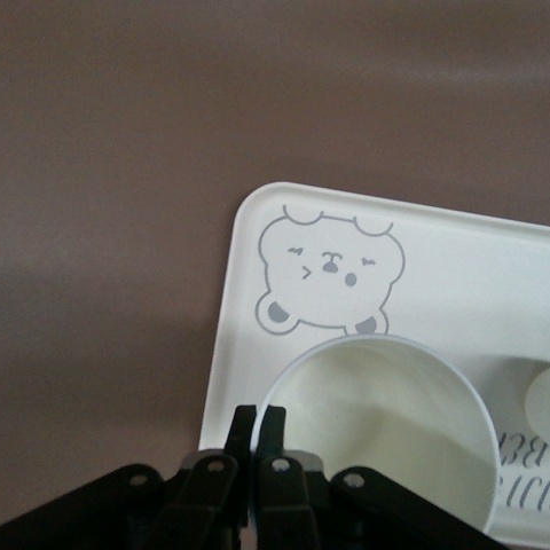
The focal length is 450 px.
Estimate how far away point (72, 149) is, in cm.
31.0
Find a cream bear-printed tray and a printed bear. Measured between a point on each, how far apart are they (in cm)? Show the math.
Cream bear-printed tray: at (513, 298), depth ≈ 31.6 cm
Printed bear: at (332, 272), depth ≈ 31.2 cm
Difference in the image plane ≈ 13.2 cm
Depth difference = 31.6 − 31.2 = 0.4 cm
Total distance = √(difference in the image plane² + depth difference²) = √(13.2² + 0.4²) = 13.2 cm
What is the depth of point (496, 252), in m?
0.316
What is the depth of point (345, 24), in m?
0.319
